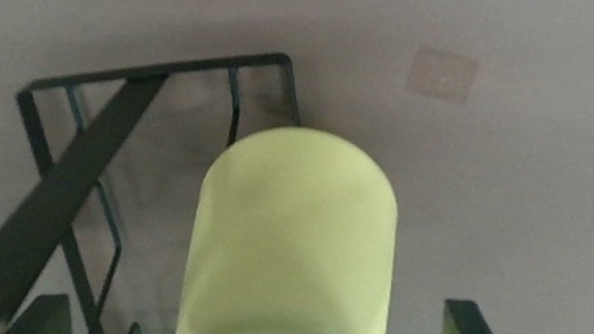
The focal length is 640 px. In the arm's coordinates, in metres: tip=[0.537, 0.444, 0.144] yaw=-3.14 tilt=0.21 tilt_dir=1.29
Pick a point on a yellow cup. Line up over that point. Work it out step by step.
Yellow cup: at (288, 272)
Where the gripper would land: (268, 284)
Error right in the picture ≈ 0.005 m
Error up in the picture ≈ 0.001 m
Picture right, in the arm's axes = (cos(yaw), sin(yaw)) = (cos(-3.14), sin(-3.14)) = (-1.000, -0.002)
Picture up, in the arm's axes = (-sin(yaw), cos(yaw)) = (0.002, -1.000)
Move = error right × picture right + error up × picture up = 0.005 × (-1.000, -0.002) + 0.001 × (0.002, -1.000) = (-0.005, -0.001) m
New position = tip + move = (0.537, 0.444) + (-0.005, -0.001) = (0.532, 0.443) m
Distance to move = √((-0.005)² + (-0.001)²) = 0.005 m
Already lined up (within 0.02 m)? 0.005 < 0.02, so yes
